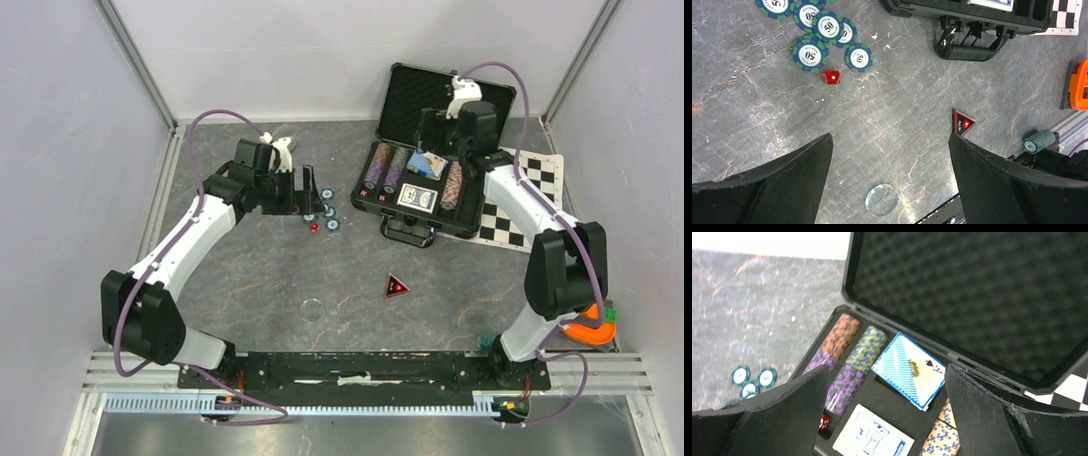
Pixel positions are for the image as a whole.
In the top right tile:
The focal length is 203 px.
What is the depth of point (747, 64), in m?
0.236
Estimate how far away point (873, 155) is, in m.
0.330
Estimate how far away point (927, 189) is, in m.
0.394
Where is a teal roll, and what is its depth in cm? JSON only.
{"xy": [1038, 141], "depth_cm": 47.5}
